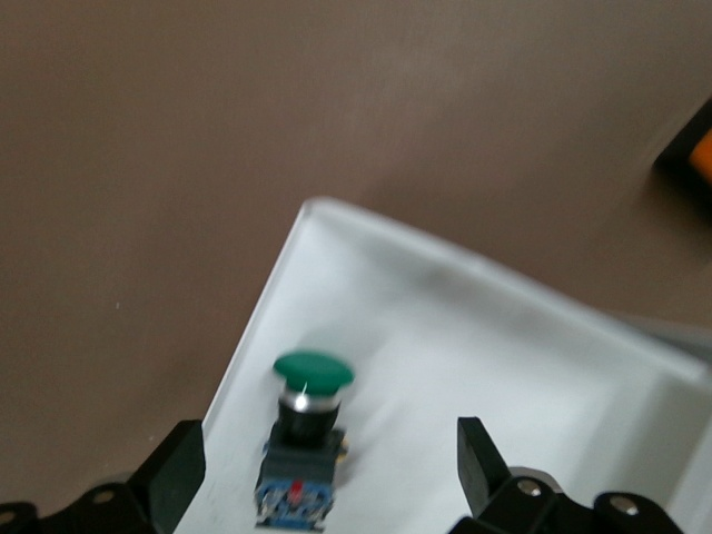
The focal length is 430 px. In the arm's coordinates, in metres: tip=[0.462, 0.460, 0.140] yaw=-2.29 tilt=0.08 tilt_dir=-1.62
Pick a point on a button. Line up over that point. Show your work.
Button: at (303, 439)
Going straight down, the gripper lands at: (328, 342)
Gap right in the image ≈ -0.016 m
Gap up in the image ≈ -0.051 m
Image right, in the arm's axes = (cos(yaw), sin(yaw)) = (cos(-2.29), sin(-2.29)) = (-0.659, -0.752)
Image up, in the arm's axes = (-sin(yaw), cos(yaw)) = (0.752, -0.659)
Move = gap right × image right + gap up × image up = -0.016 × (-0.659, -0.752) + (-0.051) × (0.752, -0.659) = (-0.028, 0.046) m
New position = tip + move = (0.462, 0.460) + (-0.028, 0.046) = (0.434, 0.506) m
Distance to move = √((-0.028)² + 0.046²) = 0.054 m
Lined up before the move (within 0.02 m)? 0.054 ≥ 0.02, so no
